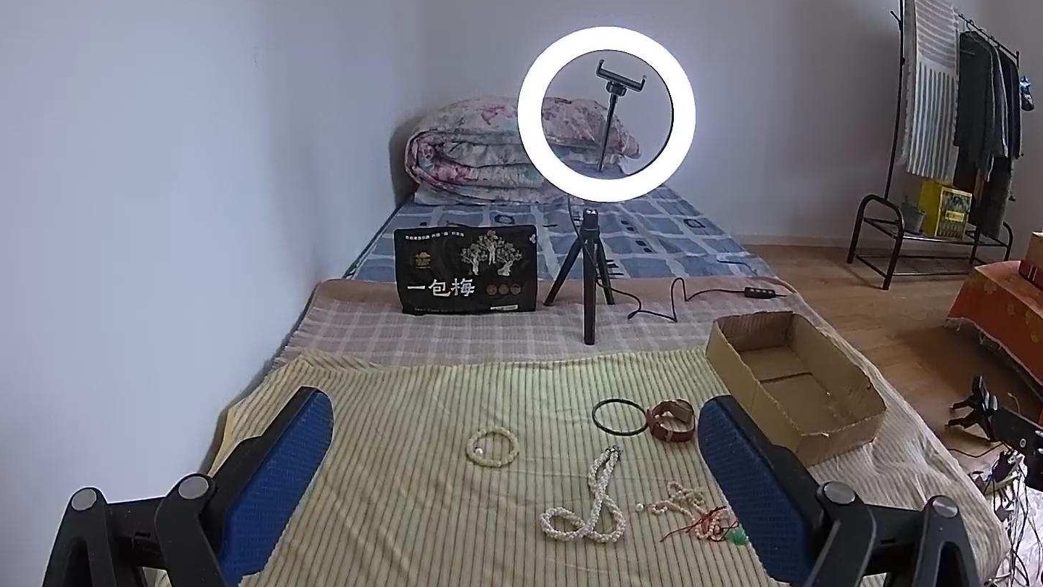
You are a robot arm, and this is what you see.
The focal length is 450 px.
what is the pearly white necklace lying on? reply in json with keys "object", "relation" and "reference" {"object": "pearly white necklace", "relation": "on", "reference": "yellow striped cloth"}
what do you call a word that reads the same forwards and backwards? it's called a palindrome.
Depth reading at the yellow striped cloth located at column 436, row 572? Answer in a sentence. From the lens, the yellow striped cloth located at column 436, row 572 is about 32.1 cm away.
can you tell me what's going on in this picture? a two-fingered gripper with blue pads is held over a bed spread with jewelry, an open cardboard box, a black printed bag and a lit ring light on a tripod, with a clothes rack in the background.
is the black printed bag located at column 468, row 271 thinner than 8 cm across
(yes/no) no
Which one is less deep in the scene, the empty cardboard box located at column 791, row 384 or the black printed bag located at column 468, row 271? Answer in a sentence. Of the empty cardboard box located at column 791, row 384 and the black printed bag located at column 468, row 271, the lower depth value goes to the empty cardboard box.
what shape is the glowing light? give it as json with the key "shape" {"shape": "ring"}
